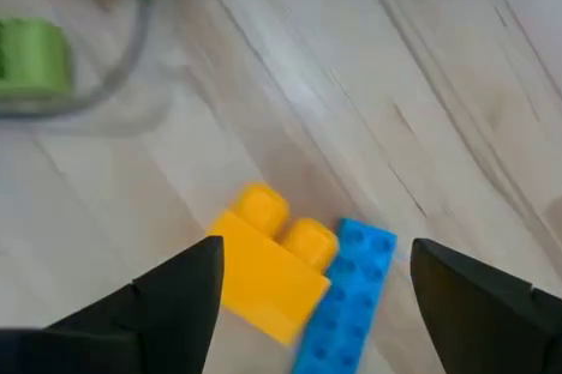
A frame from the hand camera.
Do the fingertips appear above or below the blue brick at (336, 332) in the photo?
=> above
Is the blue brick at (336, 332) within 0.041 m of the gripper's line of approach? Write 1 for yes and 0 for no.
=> 0
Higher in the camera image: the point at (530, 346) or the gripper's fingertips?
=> the gripper's fingertips
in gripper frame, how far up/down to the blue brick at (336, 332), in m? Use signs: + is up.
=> -0.089
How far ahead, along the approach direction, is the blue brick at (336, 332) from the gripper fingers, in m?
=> 0.071
